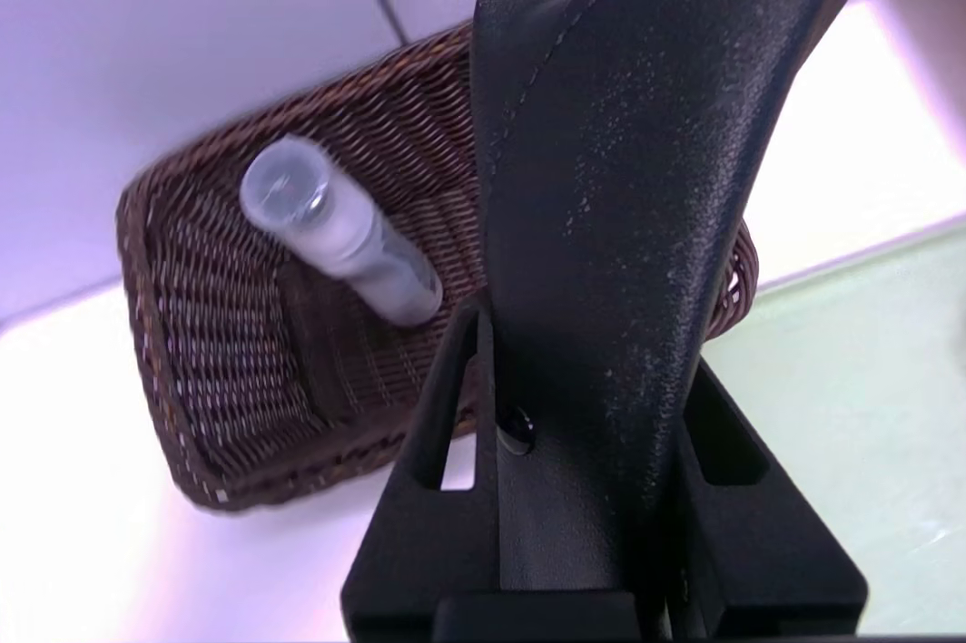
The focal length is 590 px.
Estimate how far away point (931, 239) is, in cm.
33.7
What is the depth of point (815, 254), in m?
0.350
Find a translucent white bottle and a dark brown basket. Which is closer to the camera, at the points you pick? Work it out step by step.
Translucent white bottle: at (309, 205), depth: about 23.4 cm
Dark brown basket: at (284, 377), depth: about 37.2 cm
Compare the depths: 23.4 < 37.2
Closer: translucent white bottle
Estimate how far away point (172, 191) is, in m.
0.329
